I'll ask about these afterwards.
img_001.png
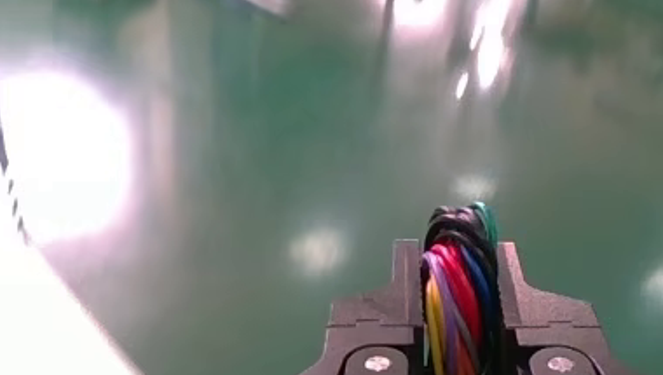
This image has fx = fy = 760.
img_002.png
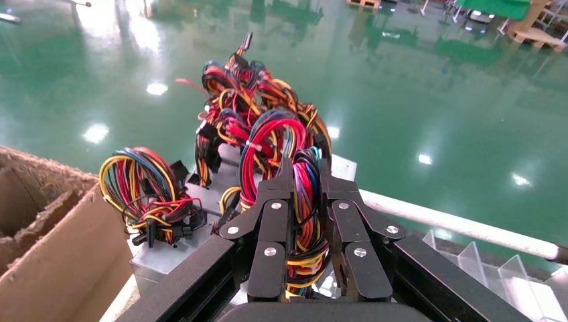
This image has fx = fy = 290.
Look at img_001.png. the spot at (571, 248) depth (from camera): 7.3 feet
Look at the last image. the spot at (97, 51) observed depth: 8.4 feet
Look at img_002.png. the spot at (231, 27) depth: 11.6 feet
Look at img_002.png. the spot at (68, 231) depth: 1.2 feet
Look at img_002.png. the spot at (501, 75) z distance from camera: 12.2 feet
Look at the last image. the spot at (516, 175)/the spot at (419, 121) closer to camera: the spot at (516, 175)
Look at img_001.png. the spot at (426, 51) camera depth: 11.0 feet
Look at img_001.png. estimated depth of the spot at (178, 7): 11.7 feet
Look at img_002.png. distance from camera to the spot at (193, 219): 0.9 feet
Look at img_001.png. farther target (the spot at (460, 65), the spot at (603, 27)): the spot at (603, 27)
